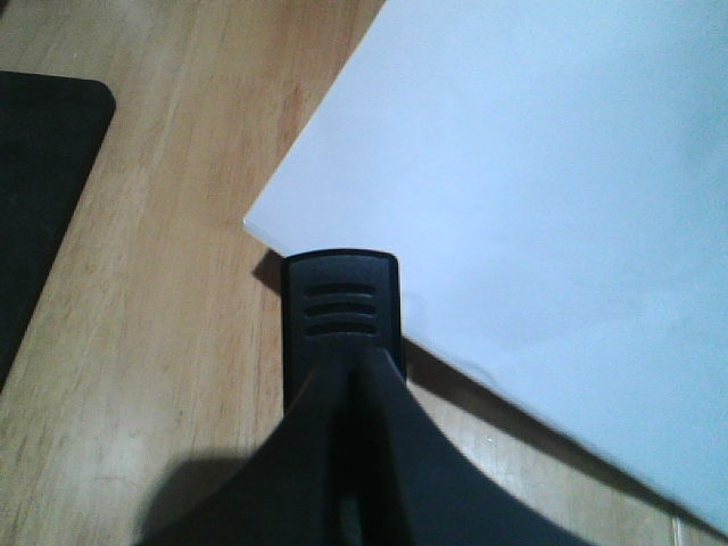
(1) What depth would a depth sensor at the camera report for the surface at (309, 224)? In mm, please. No need to be exact. Write numbers in words.
Solution: two hundred twenty-seven millimetres
(2) How far does the surface at (65, 441) sit from the surface at (316, 297)? In mm, please. No need to be exact. Write numbers in words.
Solution: one hundred fifty-two millimetres
(3) Of the surface at (316, 297) and the surface at (278, 493), which sits deeper in the scene?
Solution: the surface at (316, 297)
(4) whether the surface at (593, 501) is farther from the viewer than the surface at (297, 445)
Solution: yes
